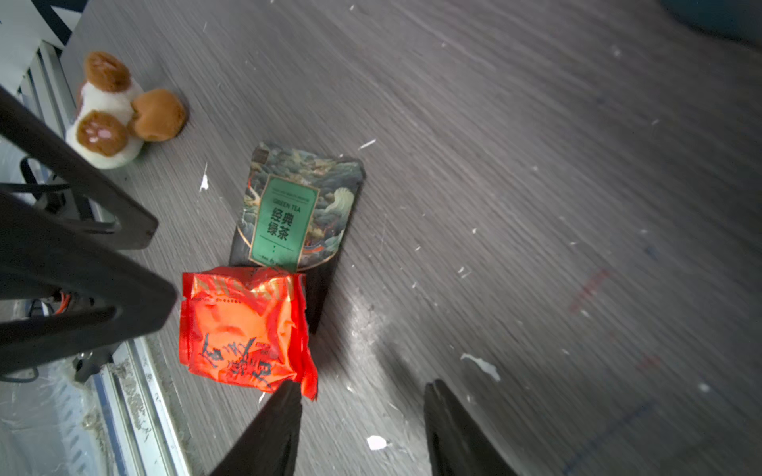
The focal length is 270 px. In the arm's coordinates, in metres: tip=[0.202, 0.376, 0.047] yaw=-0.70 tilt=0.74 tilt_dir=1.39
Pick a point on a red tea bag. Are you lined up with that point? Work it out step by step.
Red tea bag: pixel (244, 330)
Going straight down, the gripper lands at: (398, 368)
Offset right in the image ≈ -0.071 m
Offset up in the image ≈ 0.013 m
Image right, in the arm's axes = (cos(yaw), sin(yaw)) = (cos(-0.70), sin(-0.70)) = (0.765, -0.644)
Image up, in the arm's axes = (-sin(yaw), cos(yaw)) = (0.644, 0.765)
Move = offset right × image right + offset up × image up = -0.071 × (0.765, -0.644) + 0.013 × (0.644, 0.765) = (-0.046, 0.056) m
New position = tip + move = (0.202, 0.376) + (-0.046, 0.056) = (0.156, 0.432) m
Distance to move = √((-0.046)² + 0.056²) = 0.072 m
Lined up (within 0.02 m)? 0.072 ≥ 0.02, so no
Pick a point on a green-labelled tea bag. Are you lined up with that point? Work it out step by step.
Green-labelled tea bag: pixel (289, 214)
Going straight down, the gripper lands at: (398, 368)
Offset right in the image ≈ -0.056 m
Offset up in the image ≈ 0.069 m
Image right, in the arm's axes = (cos(yaw), sin(yaw)) = (cos(-0.70), sin(-0.70)) = (0.765, -0.644)
Image up, in the arm's axes = (-sin(yaw), cos(yaw)) = (0.644, 0.765)
Move = offset right × image right + offset up × image up = -0.056 × (0.765, -0.644) + 0.069 × (0.644, 0.765) = (0.002, 0.089) m
New position = tip + move = (0.202, 0.376) + (0.002, 0.089) = (0.204, 0.465) m
Distance to move = √(0.002² + 0.089²) = 0.089 m
Lined up (within 0.02 m)? 0.089 ≥ 0.02, so no
